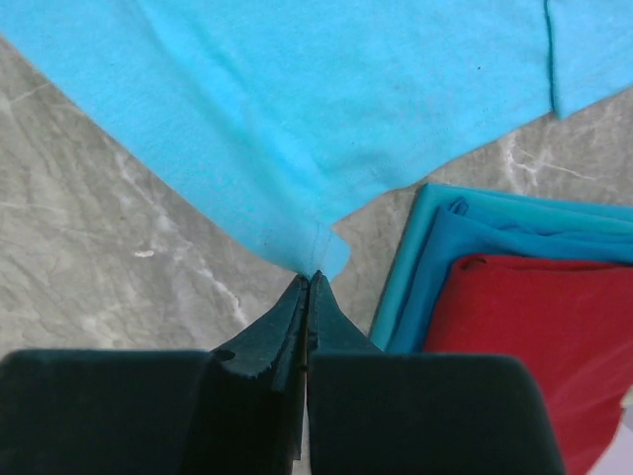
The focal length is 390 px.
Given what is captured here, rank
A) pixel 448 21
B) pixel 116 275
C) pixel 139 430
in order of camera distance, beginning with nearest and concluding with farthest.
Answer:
pixel 139 430 → pixel 448 21 → pixel 116 275

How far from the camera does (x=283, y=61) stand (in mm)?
169

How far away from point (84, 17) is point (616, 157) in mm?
289

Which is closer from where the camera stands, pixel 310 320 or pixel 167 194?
pixel 310 320

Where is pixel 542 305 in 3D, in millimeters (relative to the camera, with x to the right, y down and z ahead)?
(107, 34, 189)

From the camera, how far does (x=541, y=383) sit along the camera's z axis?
21.8 centimetres

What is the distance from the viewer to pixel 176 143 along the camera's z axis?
166 millimetres

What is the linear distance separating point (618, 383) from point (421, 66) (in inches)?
10.27

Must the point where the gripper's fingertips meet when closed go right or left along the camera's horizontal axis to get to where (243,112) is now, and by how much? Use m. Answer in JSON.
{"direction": "left", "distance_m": 0.031}

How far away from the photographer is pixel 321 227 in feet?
0.676

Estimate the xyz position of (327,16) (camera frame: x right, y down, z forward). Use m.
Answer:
(0.002, -0.093, 0.163)

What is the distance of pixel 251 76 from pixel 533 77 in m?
0.145

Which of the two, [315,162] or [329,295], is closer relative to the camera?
[329,295]

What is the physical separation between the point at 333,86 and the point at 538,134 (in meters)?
0.123

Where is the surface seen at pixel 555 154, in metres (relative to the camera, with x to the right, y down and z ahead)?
(0.136, -0.048, 0.227)

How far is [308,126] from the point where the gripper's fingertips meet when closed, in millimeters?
79

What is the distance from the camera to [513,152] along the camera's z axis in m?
0.219

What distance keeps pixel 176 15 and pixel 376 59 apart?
8.6 cm

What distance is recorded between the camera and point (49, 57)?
0.145 meters

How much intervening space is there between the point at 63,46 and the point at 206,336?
159 millimetres

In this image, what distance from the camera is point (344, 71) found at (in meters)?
0.176

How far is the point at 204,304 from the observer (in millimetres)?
219

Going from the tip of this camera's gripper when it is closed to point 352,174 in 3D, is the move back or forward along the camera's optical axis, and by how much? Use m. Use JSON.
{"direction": "forward", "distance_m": 0.052}

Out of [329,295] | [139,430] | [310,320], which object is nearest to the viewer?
[139,430]

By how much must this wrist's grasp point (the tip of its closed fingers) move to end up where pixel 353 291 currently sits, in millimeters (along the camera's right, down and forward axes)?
(23, 16, 90)

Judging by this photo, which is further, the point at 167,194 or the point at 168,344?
the point at 168,344

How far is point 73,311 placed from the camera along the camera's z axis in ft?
0.662
